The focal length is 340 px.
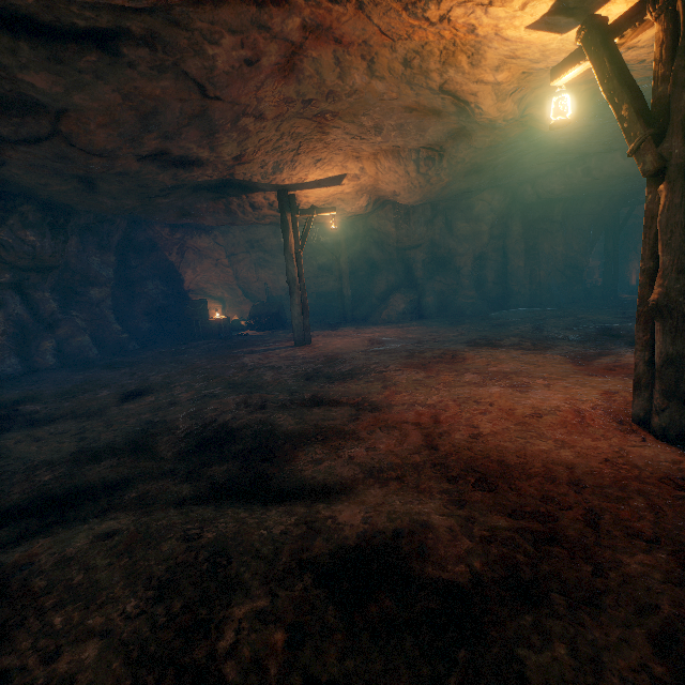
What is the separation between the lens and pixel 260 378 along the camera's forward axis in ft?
23.5

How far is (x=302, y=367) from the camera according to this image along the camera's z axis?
776 cm

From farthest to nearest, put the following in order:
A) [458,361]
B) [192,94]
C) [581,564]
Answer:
[458,361] → [192,94] → [581,564]

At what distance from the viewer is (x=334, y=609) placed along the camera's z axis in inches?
74.5

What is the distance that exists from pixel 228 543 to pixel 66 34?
5.95 m

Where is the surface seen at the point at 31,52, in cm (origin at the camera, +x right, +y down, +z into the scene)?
(-384, -358, 423)

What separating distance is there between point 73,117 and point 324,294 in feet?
48.0

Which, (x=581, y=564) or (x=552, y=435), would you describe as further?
(x=552, y=435)

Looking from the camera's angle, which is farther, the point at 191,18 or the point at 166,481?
the point at 191,18

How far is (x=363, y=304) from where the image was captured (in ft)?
53.6

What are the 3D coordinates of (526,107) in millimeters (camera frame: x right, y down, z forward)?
(3486, -4461, 6504)

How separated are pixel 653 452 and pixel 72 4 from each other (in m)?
7.40

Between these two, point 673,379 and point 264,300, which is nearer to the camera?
point 673,379

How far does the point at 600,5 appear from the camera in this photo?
388 centimetres

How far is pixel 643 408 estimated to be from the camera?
363 centimetres

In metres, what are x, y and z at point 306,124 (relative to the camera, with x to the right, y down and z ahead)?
(-0.80, -4.88, 7.68)

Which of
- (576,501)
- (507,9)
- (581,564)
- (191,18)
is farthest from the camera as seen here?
(191,18)

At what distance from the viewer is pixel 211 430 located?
15.0ft

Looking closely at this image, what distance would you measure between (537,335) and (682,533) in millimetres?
6889

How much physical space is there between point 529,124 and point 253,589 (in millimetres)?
9236

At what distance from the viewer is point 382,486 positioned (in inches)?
121

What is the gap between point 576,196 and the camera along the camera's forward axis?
14.1 m

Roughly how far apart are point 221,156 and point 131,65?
3056 mm
